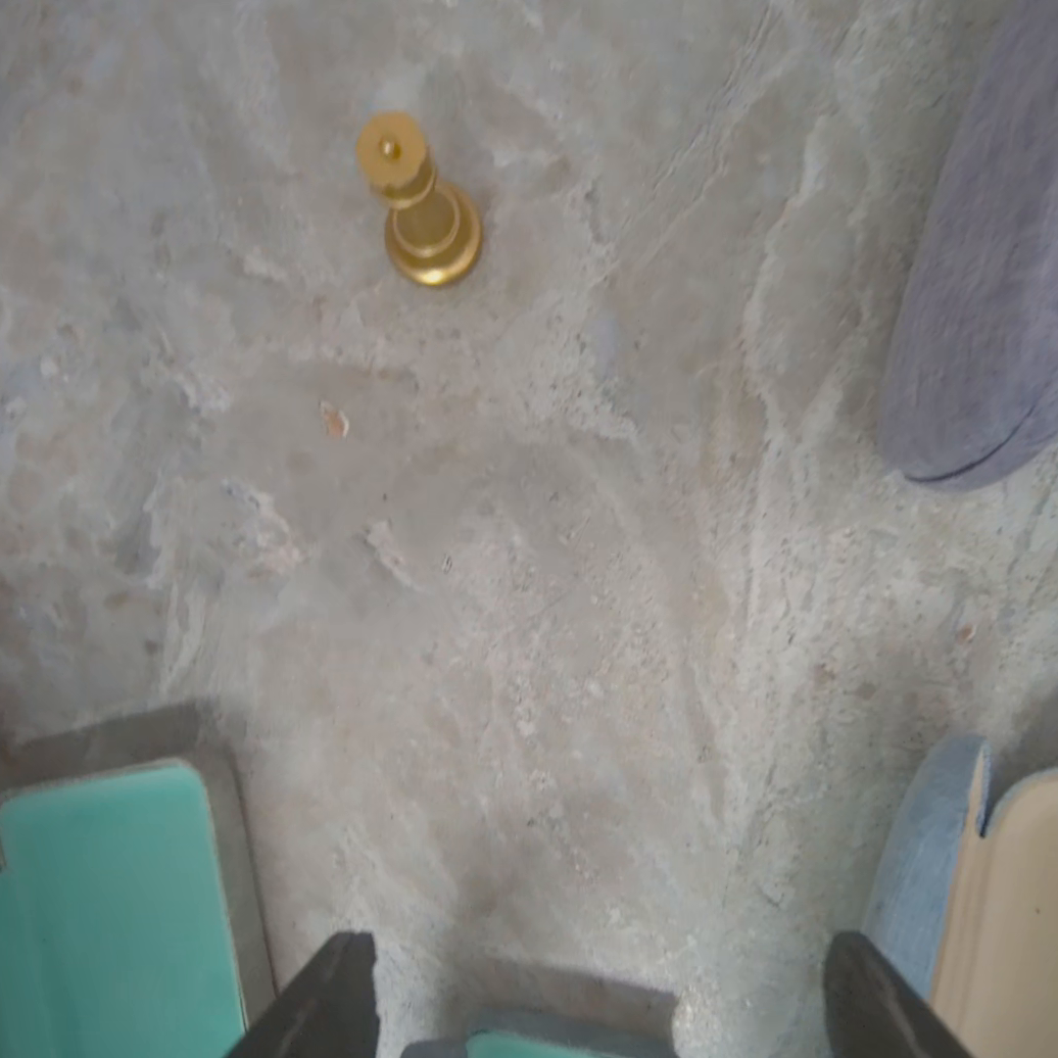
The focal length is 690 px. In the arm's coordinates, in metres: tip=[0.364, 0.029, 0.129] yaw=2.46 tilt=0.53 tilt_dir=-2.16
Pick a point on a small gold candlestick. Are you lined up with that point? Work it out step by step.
Small gold candlestick: pixel (435, 220)
Going straight down, the gripper lands at: (621, 766)
Gap right in the image: about -0.054 m
Gap up in the image: about 0.147 m
Image right, in the arm's axes = (cos(yaw), sin(yaw)) = (cos(2.46), sin(2.46)) = (-0.777, 0.630)
Image up, in the arm's axes = (-sin(yaw), cos(yaw)) = (-0.630, -0.777)
Move = gap right * image right + gap up * image up = -0.054 * (-0.777, 0.630) + 0.147 * (-0.630, -0.777) = (-0.051, -0.148) m
Goal = tip + move = (0.364, 0.029) + (-0.051, -0.148) = (0.313, -0.119) m
Distance to move = sqrt((-0.051)^2 + (-0.148)^2) = 0.157 m
Lined up (within 0.02 m)? 0.157 >= 0.02, so no
